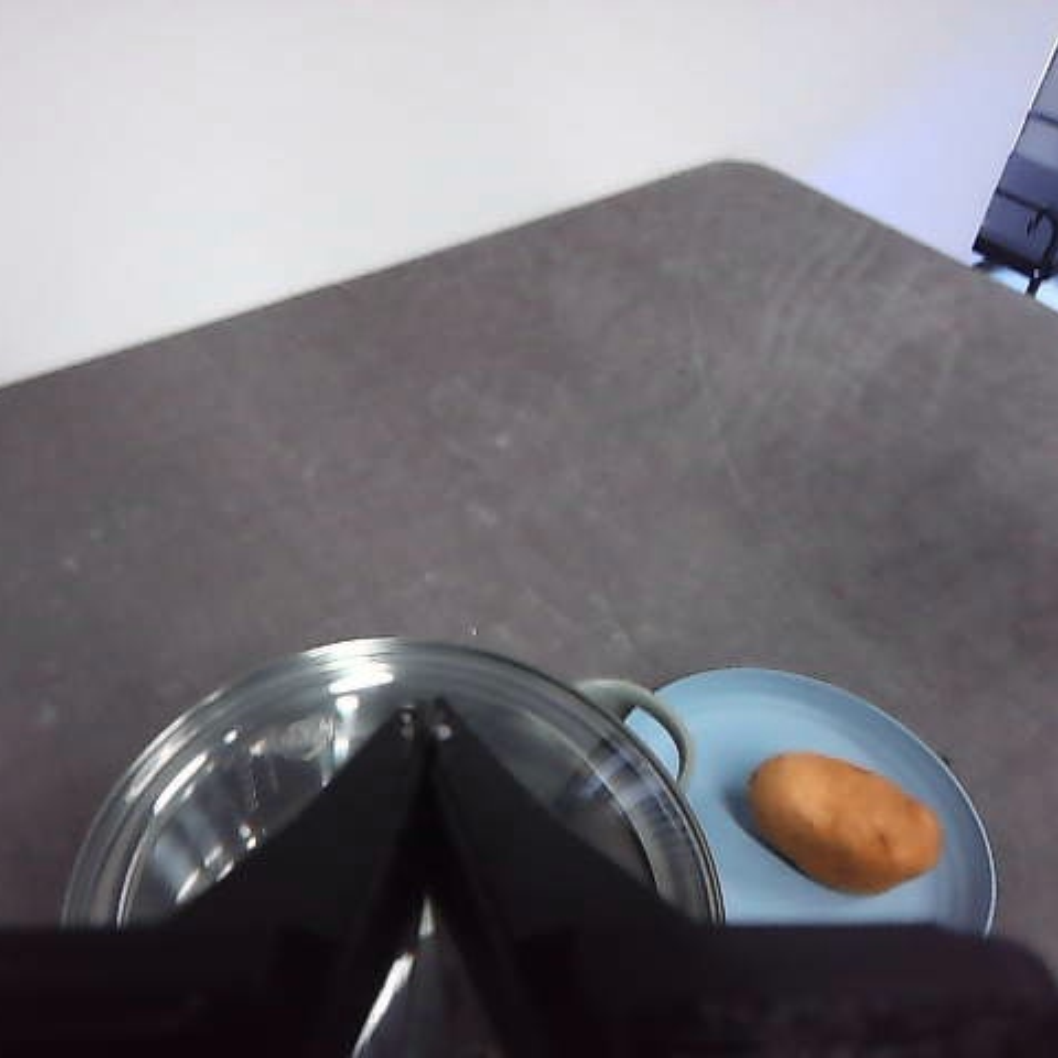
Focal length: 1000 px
> If you measured straight from the plate seen at (737, 728) to the lid seen at (254, 761) with a ruler, what would you get? Roughly is fine. Tell me briefly.
Somewhere around 299 mm.
> To grasp the potato, what opening width is needed? Roughly is fine. Tell me briefly.
About 64 mm.
> Which is farther from the spot the photo was taken from, the plate or the lid? Answer in a sentence.
The plate sits farther back.
> Guess how far the potato is from the lens. Roughly is fine. Answer in a sentence.
I'd say 495 mm.
